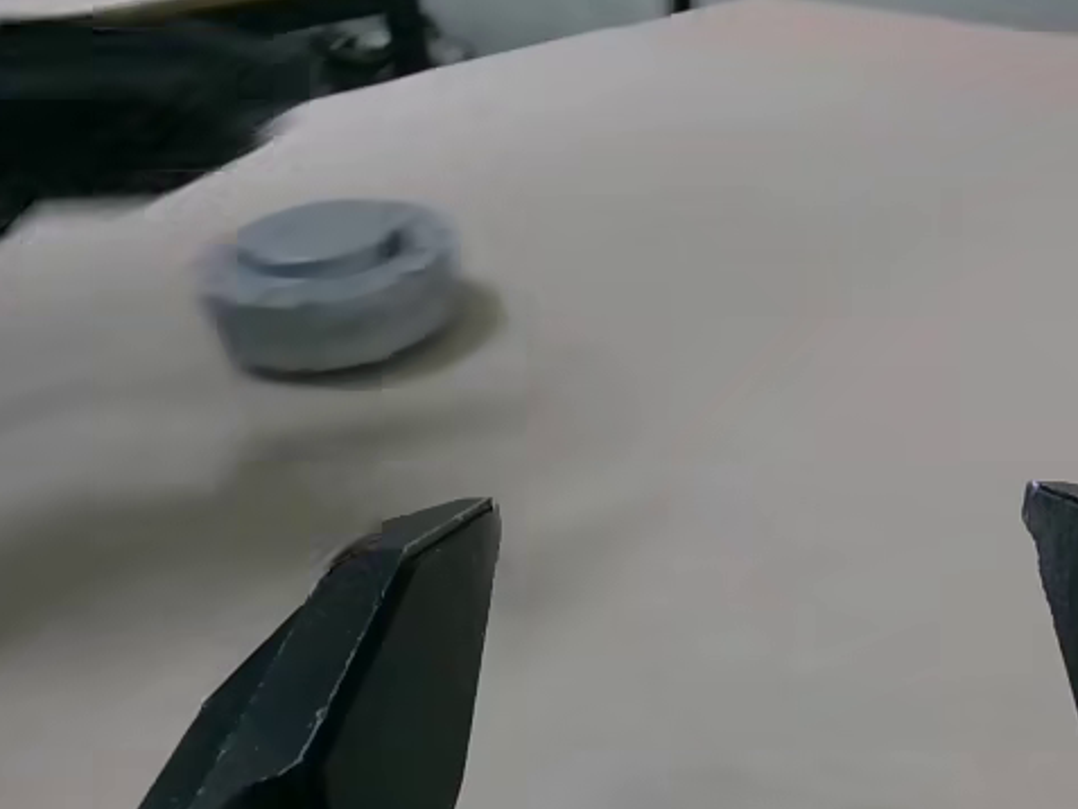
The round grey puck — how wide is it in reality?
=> 8.6 cm.
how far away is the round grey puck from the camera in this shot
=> 28.7 cm.
